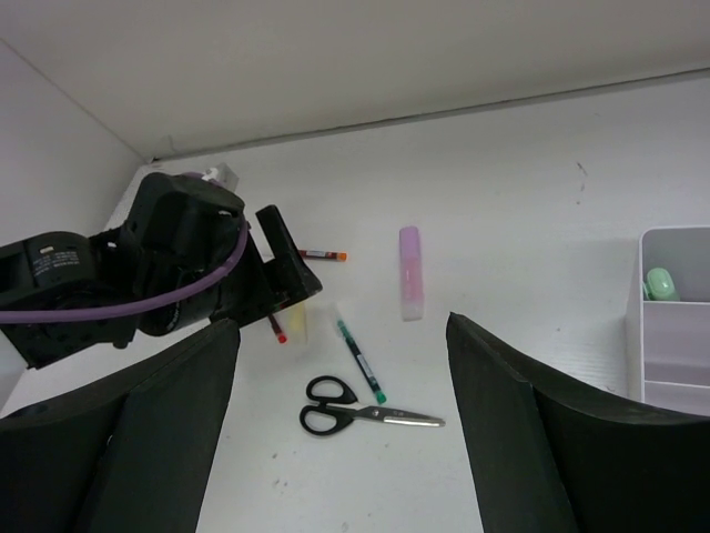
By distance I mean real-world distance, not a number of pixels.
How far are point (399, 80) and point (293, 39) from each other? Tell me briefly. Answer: They're about 16.1 cm apart.
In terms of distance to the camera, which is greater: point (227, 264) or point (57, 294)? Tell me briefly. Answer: Point (227, 264) is further away.
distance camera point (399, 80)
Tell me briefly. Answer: Point (399, 80) sits about 63.5 cm away.
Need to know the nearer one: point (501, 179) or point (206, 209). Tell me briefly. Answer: The nearer one is point (206, 209).
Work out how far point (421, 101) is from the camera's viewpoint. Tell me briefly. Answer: The camera is 66.1 cm from point (421, 101).
